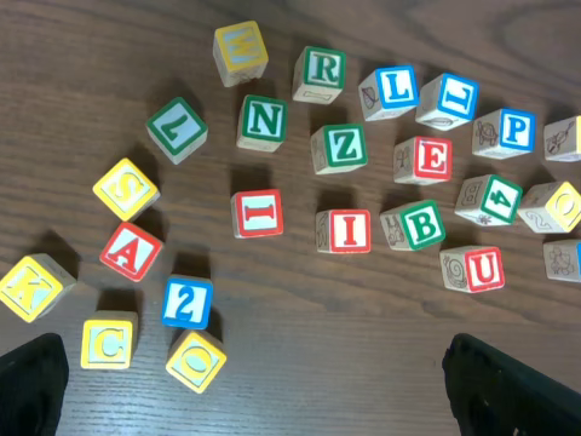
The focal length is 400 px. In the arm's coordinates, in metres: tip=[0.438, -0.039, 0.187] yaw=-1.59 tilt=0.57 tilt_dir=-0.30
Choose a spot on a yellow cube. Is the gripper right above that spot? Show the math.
Yellow cube: at (126, 191)
Spot straight below the gripper: (205, 291)
Offset right in the image ≈ -0.051 m
Offset up in the image ≈ 0.062 m
Image right, in the arm's axes = (cos(yaw), sin(yaw)) = (cos(-1.59), sin(-1.59)) = (-0.019, -1.000)
Image up, in the arm's axes = (-sin(yaw), cos(yaw)) = (1.000, -0.019)
Move = offset right × image right + offset up × image up = -0.051 × (-0.019, -1.000) + 0.062 × (1.000, -0.019) = (0.063, 0.050) m
Target = tip + move = (0.438, -0.039) + (0.063, 0.050) = (0.501, 0.011) m
Distance to move = √(0.063² + 0.050²) = 0.080 m
Lined up (within 0.02 m)? 0.080 ≥ 0.02, so no
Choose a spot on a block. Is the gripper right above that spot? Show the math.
Block: at (38, 282)
Spot straight below the gripper: (205, 291)
Offset right in the image ≈ -0.102 m
Offset up in the image ≈ 0.005 m
Image right, in the arm's axes = (cos(yaw), sin(yaw)) = (cos(-1.59), sin(-1.59)) = (-0.019, -1.000)
Image up, in the arm's axes = (-sin(yaw), cos(yaw)) = (1.000, -0.019)
Move = offset right × image right + offset up × image up = -0.102 × (-0.019, -1.000) + 0.005 × (1.000, -0.019) = (0.007, 0.102) m
Target = tip + move = (0.438, -0.039) + (0.007, 0.102) = (0.445, 0.063) m
Distance to move = √(0.007² + 0.102²) = 0.102 m
Lined up (within 0.02 m)? 0.102 ≥ 0.02, so no
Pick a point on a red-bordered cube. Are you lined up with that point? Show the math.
Red-bordered cube: at (132, 248)
Spot straight below the gripper: (205, 291)
Offset right in the image ≈ -0.047 m
Offset up in the image ≈ 0.026 m
Image right, in the arm's axes = (cos(yaw), sin(yaw)) = (cos(-1.59), sin(-1.59)) = (-0.019, -1.000)
Image up, in the arm's axes = (-sin(yaw), cos(yaw)) = (1.000, -0.019)
Move = offset right × image right + offset up × image up = -0.047 × (-0.019, -1.000) + 0.026 × (1.000, -0.019) = (0.027, 0.047) m
Target = tip + move = (0.438, -0.039) + (0.027, 0.047) = (0.465, 0.008) m
Distance to move = √(0.027² + 0.047²) = 0.054 m
Lined up (within 0.02 m)? 0.054 ≥ 0.02, so no
